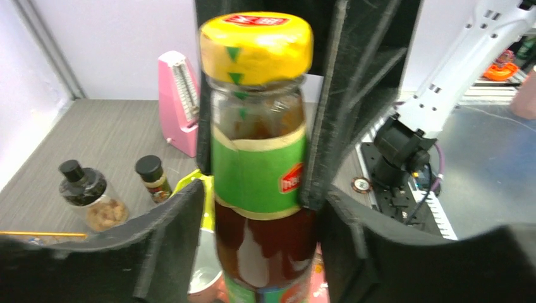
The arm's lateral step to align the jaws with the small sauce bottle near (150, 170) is 180 millimeters to the left.
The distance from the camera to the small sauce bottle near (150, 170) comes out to 424 millimeters.
